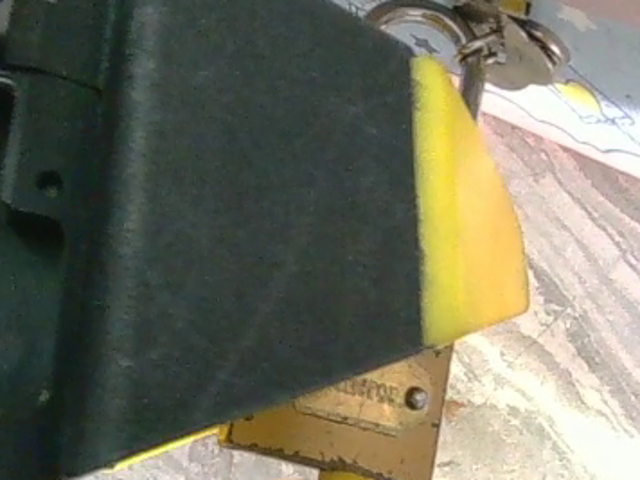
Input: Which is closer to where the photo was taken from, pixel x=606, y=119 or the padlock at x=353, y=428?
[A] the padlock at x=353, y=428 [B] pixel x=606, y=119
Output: A
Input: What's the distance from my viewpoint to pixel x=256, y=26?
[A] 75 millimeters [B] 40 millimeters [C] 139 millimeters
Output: A
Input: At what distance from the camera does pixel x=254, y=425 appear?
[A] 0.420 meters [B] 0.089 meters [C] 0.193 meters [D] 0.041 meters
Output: B
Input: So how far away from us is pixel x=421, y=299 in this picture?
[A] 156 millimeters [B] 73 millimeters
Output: B
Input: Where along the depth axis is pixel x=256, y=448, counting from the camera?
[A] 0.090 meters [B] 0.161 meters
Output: A
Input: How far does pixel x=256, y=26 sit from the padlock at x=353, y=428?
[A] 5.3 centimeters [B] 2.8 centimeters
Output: A
